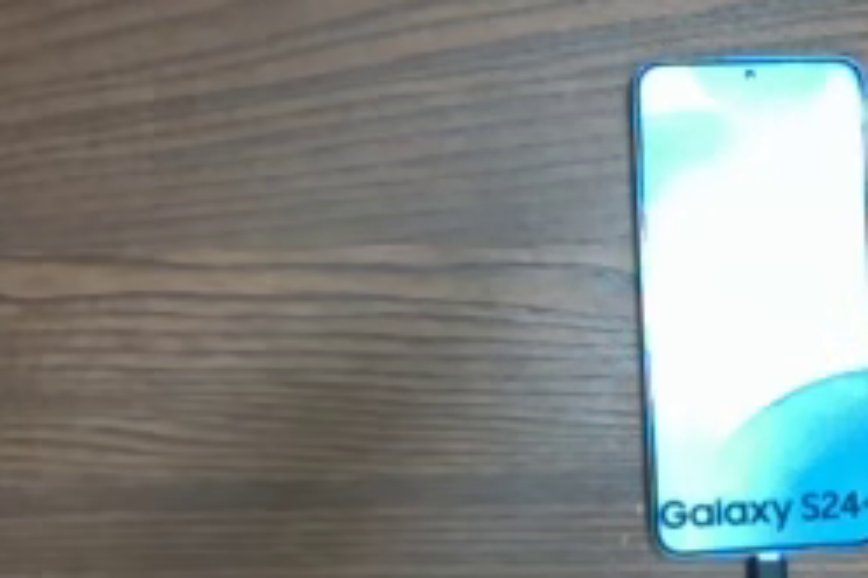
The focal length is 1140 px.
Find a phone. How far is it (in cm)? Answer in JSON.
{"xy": [754, 190], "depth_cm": 36.3}
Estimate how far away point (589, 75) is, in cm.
36.5
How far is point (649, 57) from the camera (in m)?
0.367
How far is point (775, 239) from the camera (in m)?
0.364
